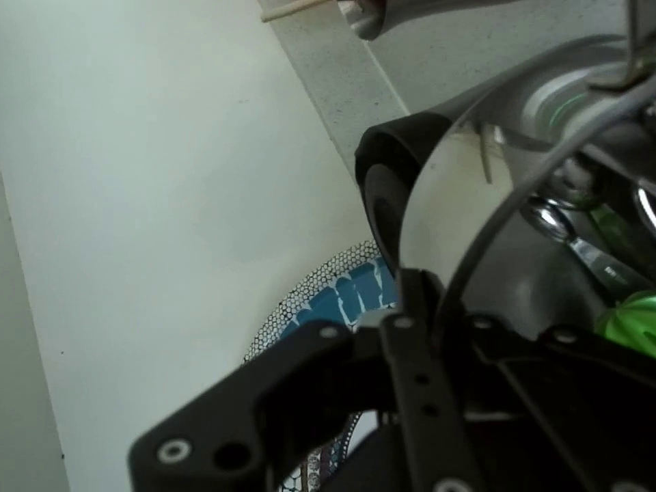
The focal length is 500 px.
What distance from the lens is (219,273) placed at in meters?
0.578

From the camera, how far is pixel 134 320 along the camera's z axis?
55.6 cm

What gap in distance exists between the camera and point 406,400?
0.091 m

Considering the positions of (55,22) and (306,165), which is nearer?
(306,165)

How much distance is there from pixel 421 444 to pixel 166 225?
56.7cm

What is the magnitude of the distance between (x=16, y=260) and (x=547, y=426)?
62.4cm

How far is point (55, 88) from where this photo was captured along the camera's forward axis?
2.242 feet

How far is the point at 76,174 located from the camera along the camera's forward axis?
0.629 m

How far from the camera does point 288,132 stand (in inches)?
25.77

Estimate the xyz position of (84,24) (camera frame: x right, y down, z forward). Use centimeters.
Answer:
(-35.5, -32.3, 72.9)

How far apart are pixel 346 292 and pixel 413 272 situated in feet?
1.220

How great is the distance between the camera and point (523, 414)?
93 millimetres

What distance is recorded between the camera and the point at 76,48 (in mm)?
711

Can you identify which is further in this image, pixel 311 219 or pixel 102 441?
pixel 311 219

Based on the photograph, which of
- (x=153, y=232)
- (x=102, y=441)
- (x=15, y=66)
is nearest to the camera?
(x=102, y=441)

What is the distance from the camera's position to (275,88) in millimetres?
683

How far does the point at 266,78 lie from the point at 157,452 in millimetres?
664

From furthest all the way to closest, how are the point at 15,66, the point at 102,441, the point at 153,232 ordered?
the point at 15,66 > the point at 153,232 > the point at 102,441

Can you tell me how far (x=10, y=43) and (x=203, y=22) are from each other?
0.903 ft

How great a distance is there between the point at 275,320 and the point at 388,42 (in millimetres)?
395

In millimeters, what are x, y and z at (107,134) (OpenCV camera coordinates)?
(-288, -145, 653)

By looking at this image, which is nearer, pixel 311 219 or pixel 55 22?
pixel 311 219

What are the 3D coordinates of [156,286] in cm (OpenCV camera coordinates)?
(-19.7, 4.7, 57.2)
